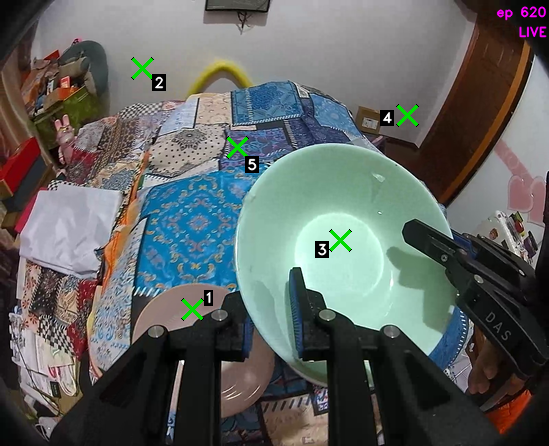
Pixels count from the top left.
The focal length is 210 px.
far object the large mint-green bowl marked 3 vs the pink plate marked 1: the pink plate
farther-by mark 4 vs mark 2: 0.68 metres
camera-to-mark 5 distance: 0.54 metres
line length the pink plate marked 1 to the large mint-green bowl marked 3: 0.18 metres
